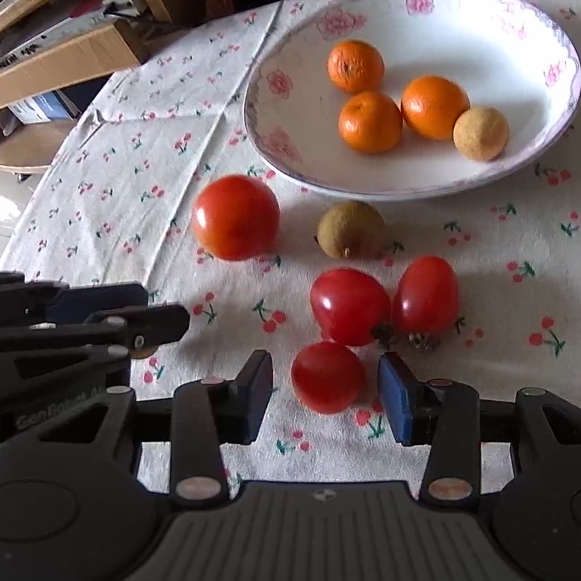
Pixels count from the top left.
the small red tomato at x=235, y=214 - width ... 42 mm.
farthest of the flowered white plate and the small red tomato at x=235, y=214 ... The flowered white plate.
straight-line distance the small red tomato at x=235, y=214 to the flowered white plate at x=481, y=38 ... 187 mm.
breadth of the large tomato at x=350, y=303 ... 29 mm.
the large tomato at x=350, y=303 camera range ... 162 mm.
